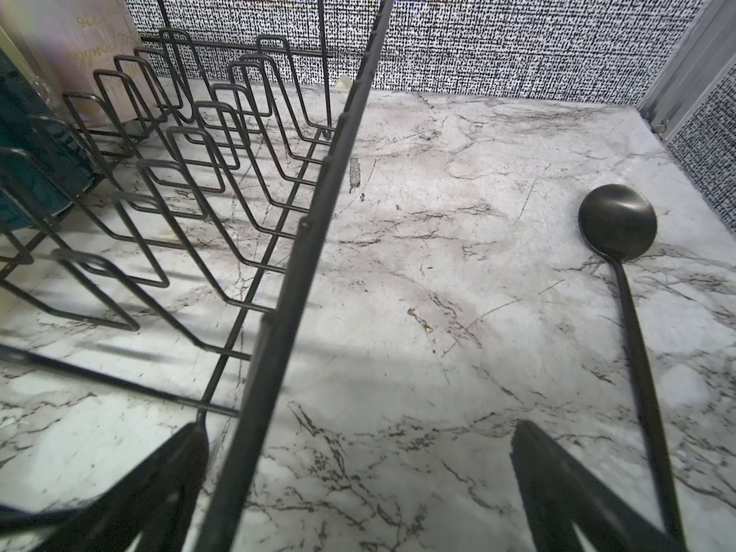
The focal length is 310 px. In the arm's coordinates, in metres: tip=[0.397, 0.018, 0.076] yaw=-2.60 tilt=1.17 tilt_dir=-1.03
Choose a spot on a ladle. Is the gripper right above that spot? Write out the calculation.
Ladle: at (617, 222)
Spot straight below the gripper: (360, 479)
Gap right in the picture: about 0.174 m
Gap up in the picture: about 0.136 m
Picture right, in the arm's axes = (cos(yaw), sin(yaw)) = (cos(-2.60), sin(-2.60)) = (-0.857, -0.516)
Picture up, in the arm's axes = (-sin(yaw), cos(yaw)) = (0.516, -0.857)
Move = gap right * picture right + gap up * picture up = 0.174 * (-0.857, -0.516) + 0.136 * (0.516, -0.857) = (-0.079, -0.206) m
Target = tip + move = (0.397, 0.018) + (-0.079, -0.206) = (0.318, -0.188) m
Distance to move = sqrt((-0.079)^2 + (-0.206)^2) = 0.221 m
Lined up (within 0.02 m)? 0.221 >= 0.02, so no
